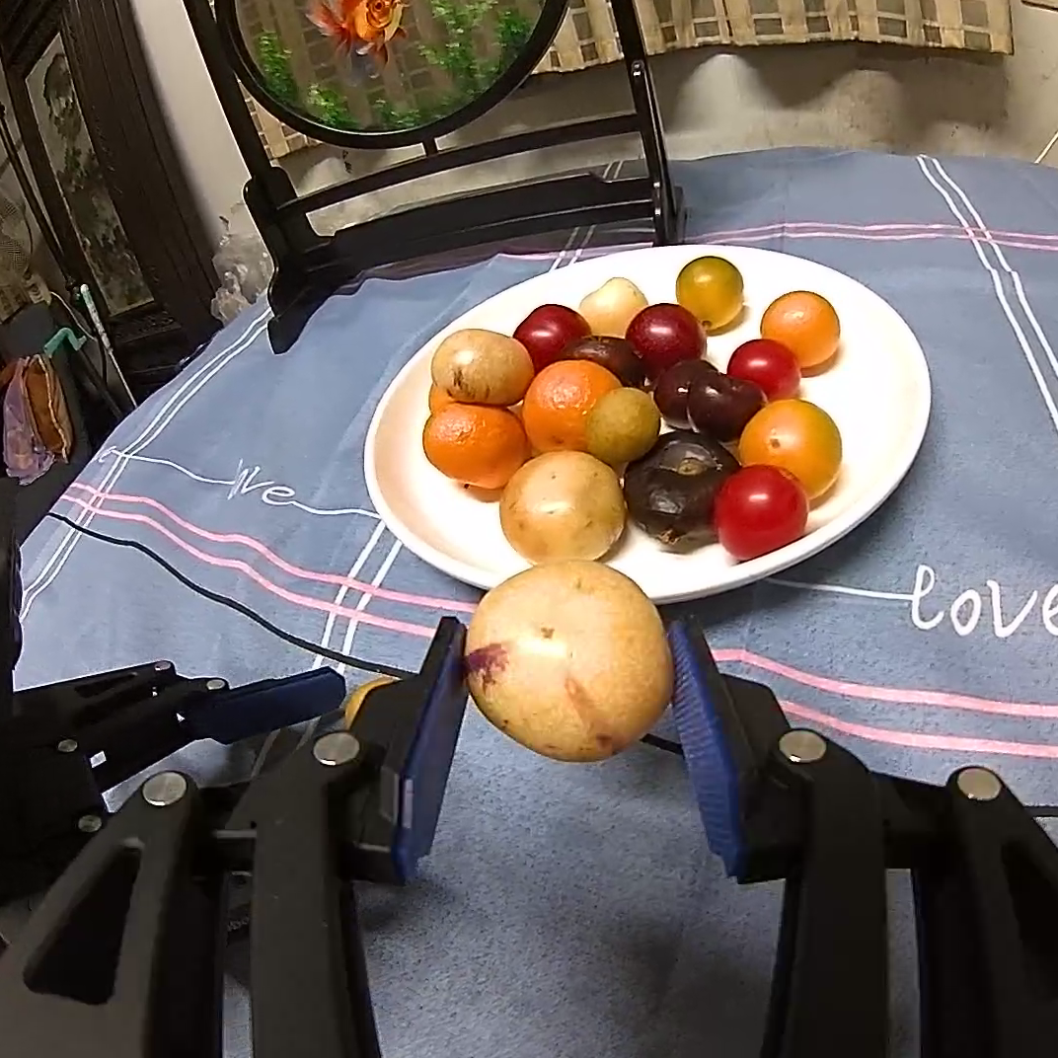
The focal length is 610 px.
(1) Is the larger round fruit at (566, 646) narrow enough for the robot's fingers, which open to 9 centimetres? Format: JSON
Solution: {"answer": true}
(2) compared to the white plate at (873, 388), is the larger round fruit at (566, 646) closer to or farther from the camera? Format: JSON
Solution: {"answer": "closer"}
(3) For reaching the fish-screen stand at (314, 264), does the larger round fruit at (566, 646) go up or down in the picture? Format: JSON
Solution: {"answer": "up"}
(4) If the robot picked up the larger round fruit at (566, 646) and set it down at the fish-screen stand at (314, 264), would the object move farther from the camera or closer to the camera? Format: JSON
Solution: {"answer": "farther"}
(5) To get the larger round fruit at (566, 646) over to the white plate at (873, 388), would it have to go right or left in the image? Format: JSON
Solution: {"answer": "right"}
(6) When the fish-screen stand at (314, 264) is moved to the larger round fruit at (566, 646), does it go right or left in the photo? Format: JSON
Solution: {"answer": "right"}
(7) is the larger round fruit at (566, 646) down or up from the white plate at (873, 388) in the photo? one word answer
Format: JSON
Solution: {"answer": "down"}
